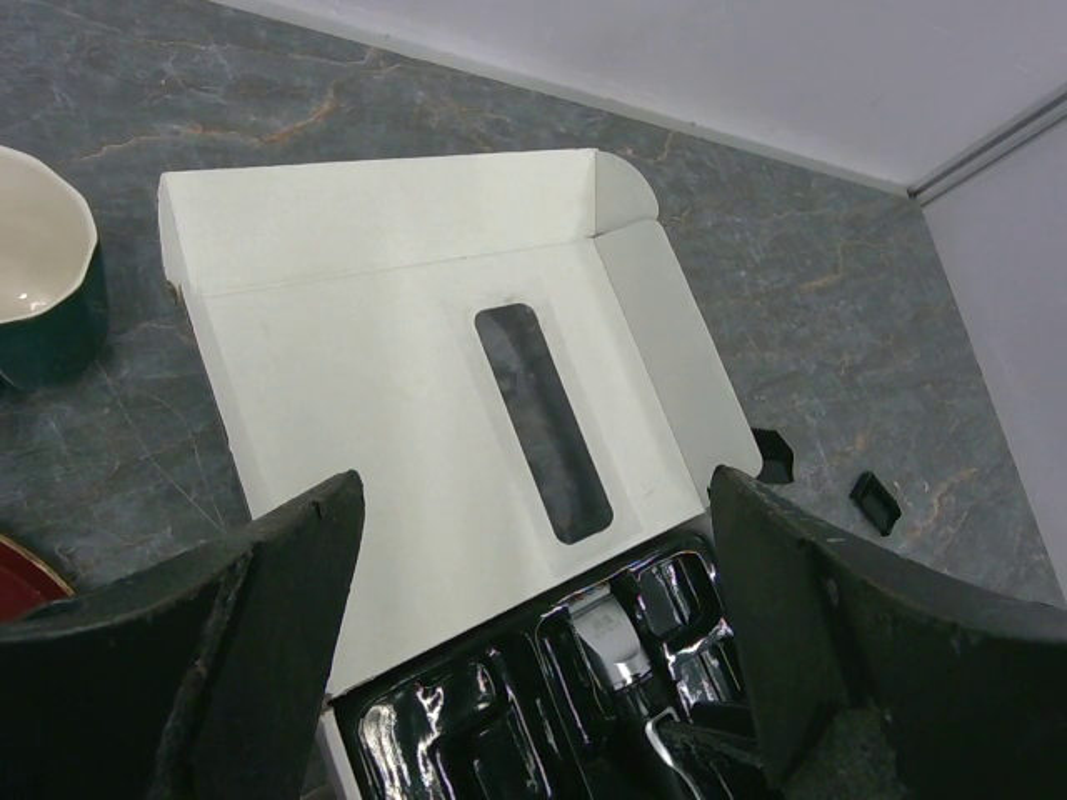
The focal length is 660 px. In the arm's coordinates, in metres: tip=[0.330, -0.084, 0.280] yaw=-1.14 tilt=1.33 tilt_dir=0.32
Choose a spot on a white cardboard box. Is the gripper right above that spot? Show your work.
White cardboard box: at (335, 282)
Spot straight below the gripper: (334, 612)
Offset right in the image ≈ -0.033 m
Offset up in the image ≈ 0.167 m
Image right, in the arm's axes = (cos(yaw), sin(yaw)) = (cos(-1.14), sin(-1.14)) = (0.418, -0.909)
Image up, in the arm's axes = (-sin(yaw), cos(yaw)) = (0.909, 0.418)
Move = offset right × image right + offset up × image up = -0.033 × (0.418, -0.909) + 0.167 × (0.909, 0.418) = (0.138, 0.100) m
New position = tip + move = (0.330, -0.084) + (0.138, 0.100) = (0.468, 0.016) m
Length of the move = √(0.138² + 0.100²) = 0.170 m
Lined up (within 0.02 m)? 0.170 ≥ 0.02, so no
